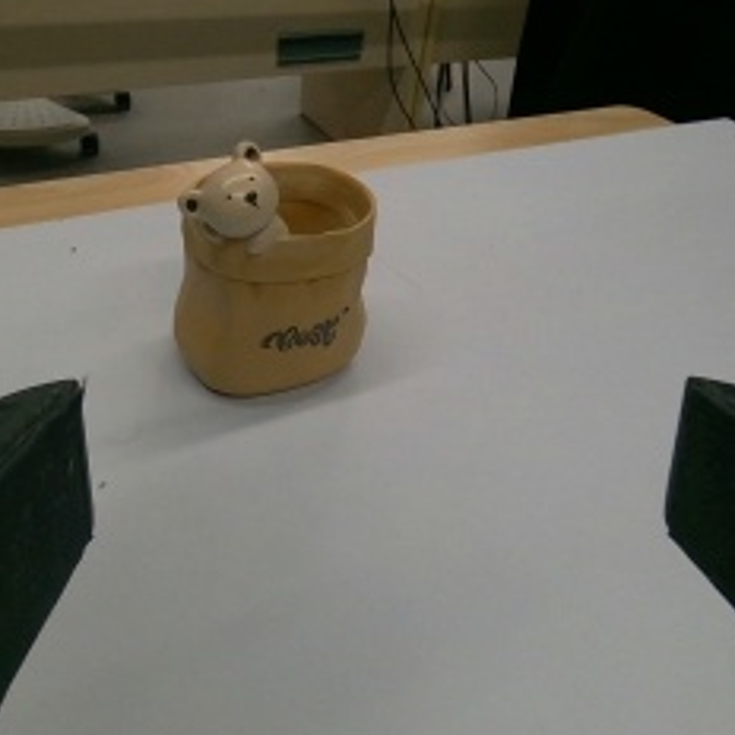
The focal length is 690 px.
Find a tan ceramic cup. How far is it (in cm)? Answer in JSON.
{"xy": [270, 318], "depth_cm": 27.4}
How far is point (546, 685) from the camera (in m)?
0.211
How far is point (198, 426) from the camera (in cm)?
28.7
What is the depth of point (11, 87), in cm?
129.6
